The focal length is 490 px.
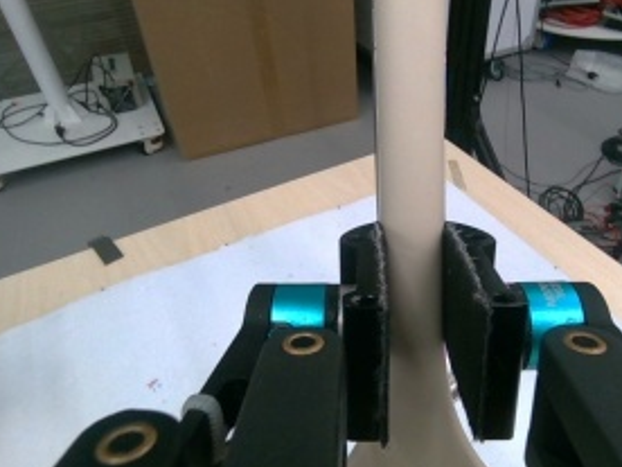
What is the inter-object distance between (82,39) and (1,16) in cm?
31.9

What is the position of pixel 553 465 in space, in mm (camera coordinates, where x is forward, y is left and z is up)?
(65, -34, -33)

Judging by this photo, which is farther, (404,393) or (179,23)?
(179,23)

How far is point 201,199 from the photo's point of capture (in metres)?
1.75

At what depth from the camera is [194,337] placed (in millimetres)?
427

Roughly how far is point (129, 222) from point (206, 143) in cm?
45.8

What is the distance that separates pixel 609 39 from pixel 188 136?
2124 millimetres

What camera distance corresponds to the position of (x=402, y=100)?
0.09 metres

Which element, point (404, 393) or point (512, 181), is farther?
point (512, 181)

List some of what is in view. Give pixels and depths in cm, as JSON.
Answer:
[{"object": "beige handle", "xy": [409, 147], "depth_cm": 9.6}]

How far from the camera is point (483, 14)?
3.962ft

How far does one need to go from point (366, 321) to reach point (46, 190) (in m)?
2.06

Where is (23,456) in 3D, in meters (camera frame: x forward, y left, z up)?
(0.361, 0.201, -0.157)

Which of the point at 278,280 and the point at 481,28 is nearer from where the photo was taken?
the point at 278,280

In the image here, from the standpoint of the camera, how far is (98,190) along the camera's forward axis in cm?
185.3

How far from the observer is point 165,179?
186.7cm

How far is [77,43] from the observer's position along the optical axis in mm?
2219

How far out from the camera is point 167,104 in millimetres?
1828
